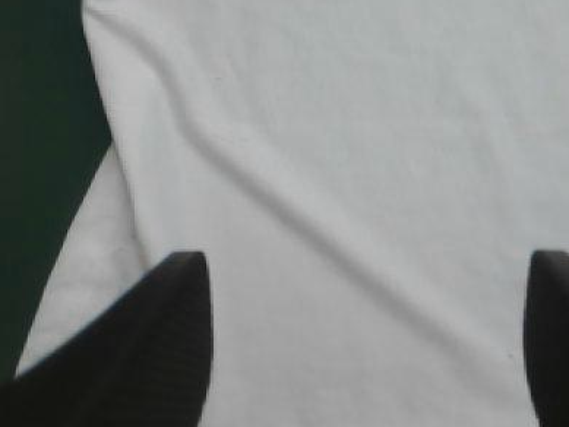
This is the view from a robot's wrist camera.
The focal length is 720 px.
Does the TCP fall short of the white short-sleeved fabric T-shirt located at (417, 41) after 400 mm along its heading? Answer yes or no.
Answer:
No
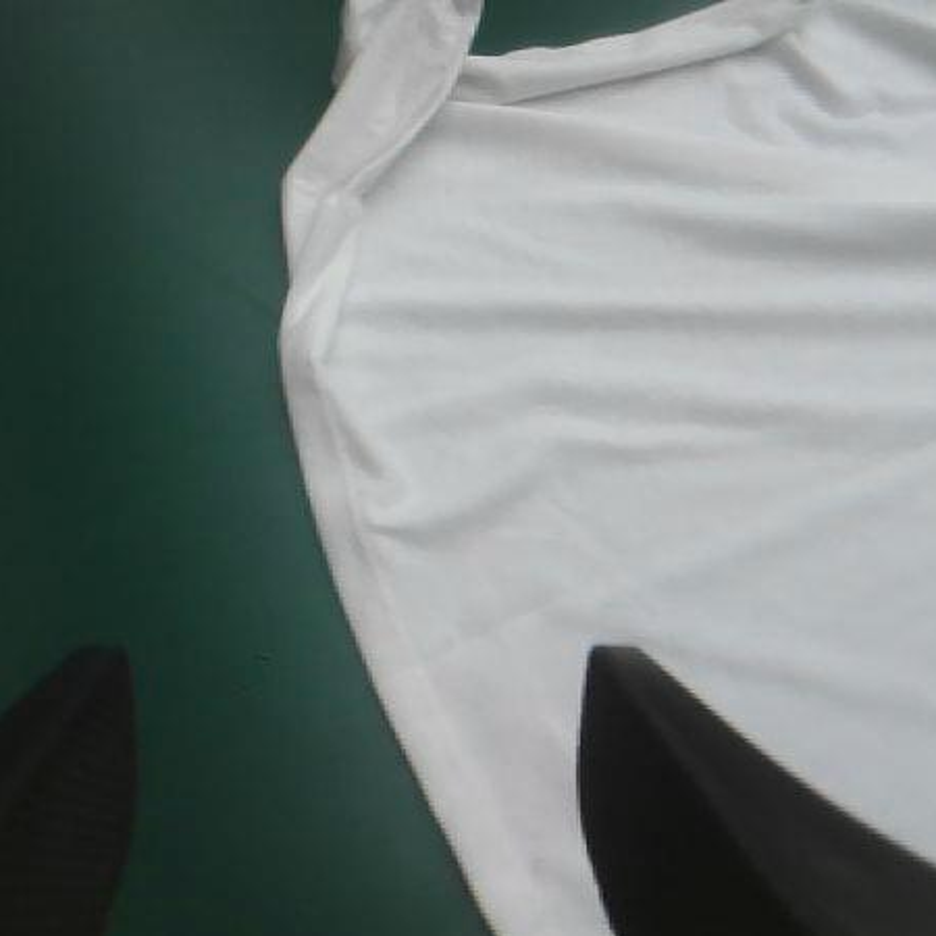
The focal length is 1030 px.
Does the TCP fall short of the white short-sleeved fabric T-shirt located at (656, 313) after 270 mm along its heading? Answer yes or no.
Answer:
Yes
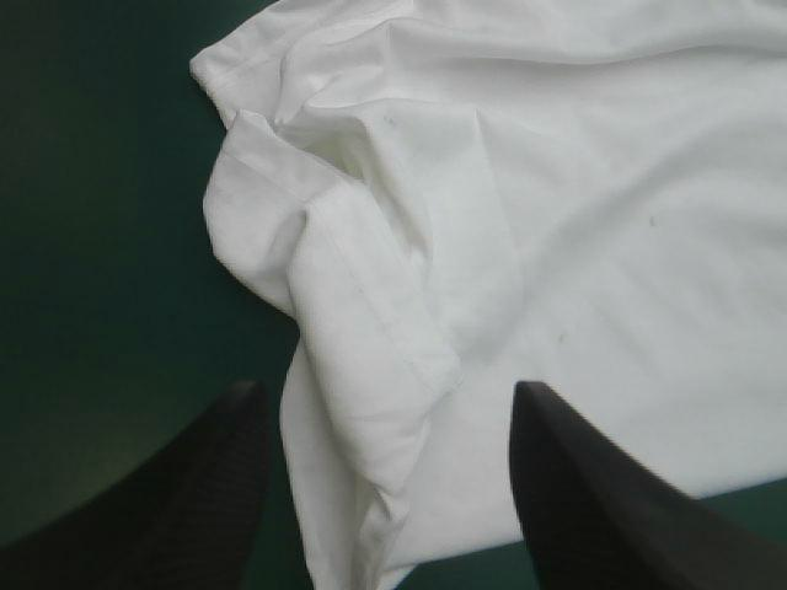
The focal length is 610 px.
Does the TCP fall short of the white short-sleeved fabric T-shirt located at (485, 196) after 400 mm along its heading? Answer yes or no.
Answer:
No
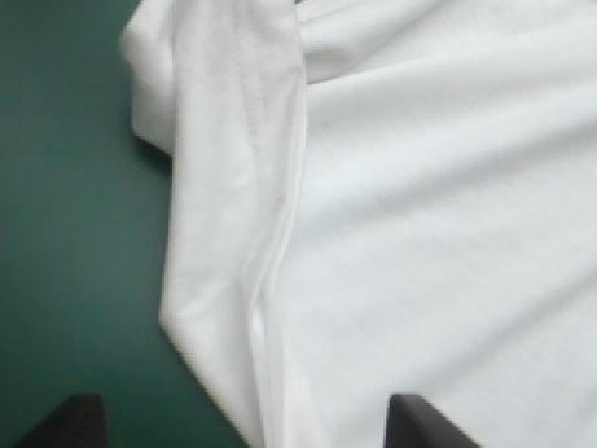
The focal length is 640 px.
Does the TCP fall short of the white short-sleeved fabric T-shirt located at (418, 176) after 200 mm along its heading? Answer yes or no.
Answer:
No
